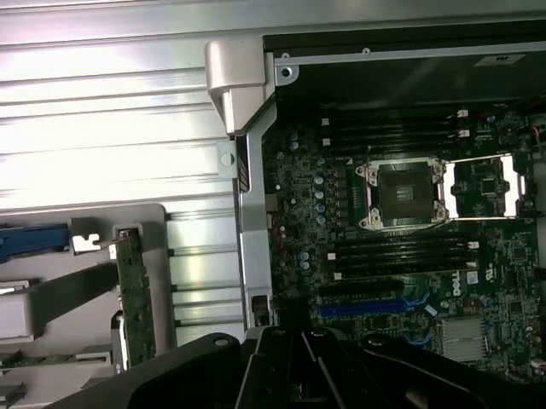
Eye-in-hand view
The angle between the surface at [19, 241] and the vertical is 2°.
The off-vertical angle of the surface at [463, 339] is 85°.
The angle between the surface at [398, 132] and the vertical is 88°.
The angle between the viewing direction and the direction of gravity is 1°.
